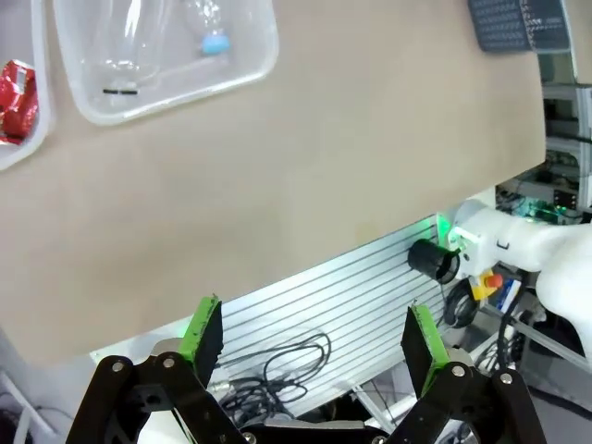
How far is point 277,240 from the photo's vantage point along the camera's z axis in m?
0.477

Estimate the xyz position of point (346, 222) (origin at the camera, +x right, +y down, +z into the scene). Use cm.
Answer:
(7.8, -0.7, 51.3)

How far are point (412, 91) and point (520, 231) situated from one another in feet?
1.347

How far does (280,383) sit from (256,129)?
0.568m

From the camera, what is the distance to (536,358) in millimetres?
2204

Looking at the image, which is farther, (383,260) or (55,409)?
(55,409)

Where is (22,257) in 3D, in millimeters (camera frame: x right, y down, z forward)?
(-367, 41, 342)

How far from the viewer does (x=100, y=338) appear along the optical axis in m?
0.412

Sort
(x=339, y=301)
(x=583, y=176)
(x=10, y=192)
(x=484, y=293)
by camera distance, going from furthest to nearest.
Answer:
(x=583, y=176)
(x=484, y=293)
(x=339, y=301)
(x=10, y=192)

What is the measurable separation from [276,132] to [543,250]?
1.983 feet

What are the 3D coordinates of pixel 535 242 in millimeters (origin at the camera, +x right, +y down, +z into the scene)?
(514, 34, 593)

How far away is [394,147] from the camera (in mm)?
510

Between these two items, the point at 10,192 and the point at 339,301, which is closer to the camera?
the point at 10,192

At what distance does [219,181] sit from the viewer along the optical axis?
423 millimetres

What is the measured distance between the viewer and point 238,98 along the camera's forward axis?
40.1cm

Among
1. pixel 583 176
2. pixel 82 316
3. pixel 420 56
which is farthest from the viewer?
pixel 583 176

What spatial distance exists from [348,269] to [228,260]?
0.341 m

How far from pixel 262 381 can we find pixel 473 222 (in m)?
0.625

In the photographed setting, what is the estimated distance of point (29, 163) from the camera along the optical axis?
12.57 inches

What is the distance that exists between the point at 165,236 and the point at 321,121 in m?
0.263

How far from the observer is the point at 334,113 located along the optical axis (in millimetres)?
457

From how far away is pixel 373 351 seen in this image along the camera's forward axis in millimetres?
825

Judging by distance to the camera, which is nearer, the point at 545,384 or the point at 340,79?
the point at 340,79
